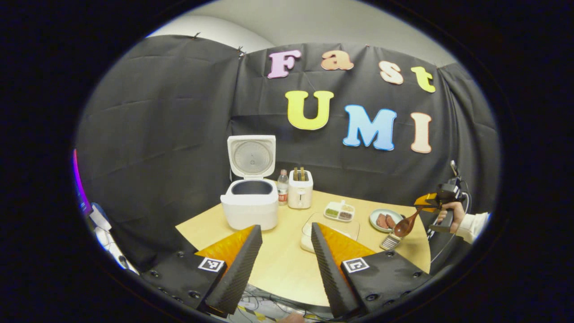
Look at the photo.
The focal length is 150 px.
farther object (the surface at (391, 83) | the surface at (243, 85)): The surface at (243, 85).
the surface at (371, 85) camera distance: 73 cm.
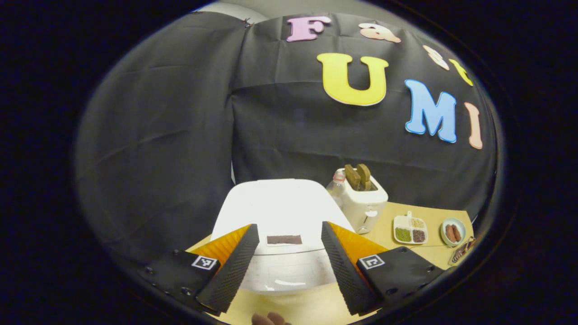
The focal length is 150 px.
farther object (the surface at (321, 146) | the surface at (262, 142)): The surface at (262, 142).
the surface at (328, 123) camera distance: 53 cm.
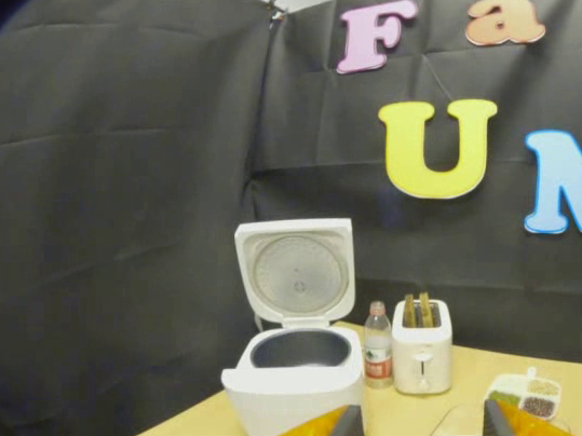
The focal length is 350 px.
farther object (the surface at (370, 48) | the surface at (551, 273)): The surface at (370, 48).
the surface at (573, 152) camera distance: 68 cm.
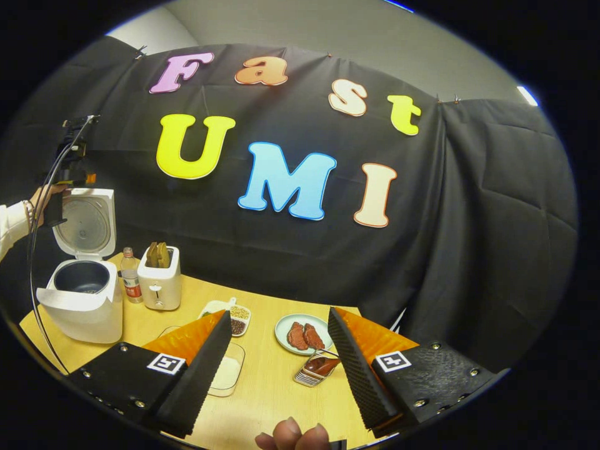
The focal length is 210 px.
farther object (the surface at (244, 99) | the surface at (183, 357)): The surface at (244, 99).
the surface at (430, 199) camera distance: 85 cm.
